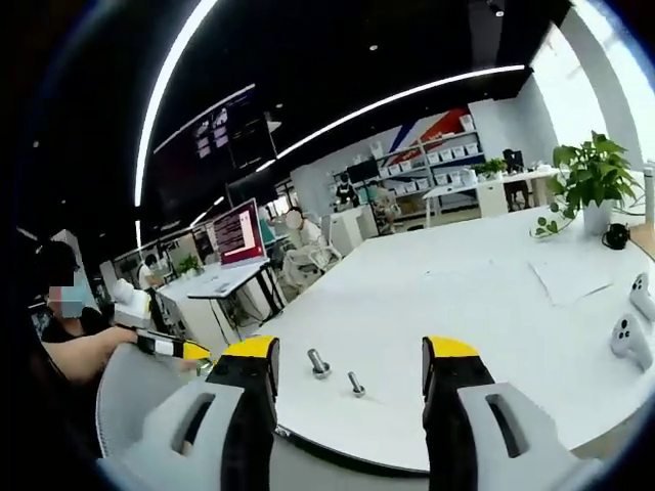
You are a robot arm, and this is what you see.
(1) Of the point at (380, 300) and the point at (312, 344), which is a longer way from the camera?
Solution: point at (380, 300)
(2) I'd like the distance from the camera to the point at (437, 168). [meters] Number only.
Solution: 4.80
(3) Now determine: the point at (243, 255) or the point at (214, 329), which is farther from the camera?
Solution: point at (214, 329)
(4) Tell which is farther away: the point at (443, 77) or the point at (521, 187).
Solution: point at (443, 77)
(5) What's the as-the-crow-flies distance from the point at (243, 255) to the point at (312, 344) (meters)? Number only.
Solution: 0.53
(6) distance from the point at (443, 77) to the point at (380, 300) (meters)? Number only.
Solution: 4.55
(7) If you measured straight from the point at (214, 329) to the point at (521, 187) with a ruler, what would you get (meters)? Number only.
Solution: 4.57
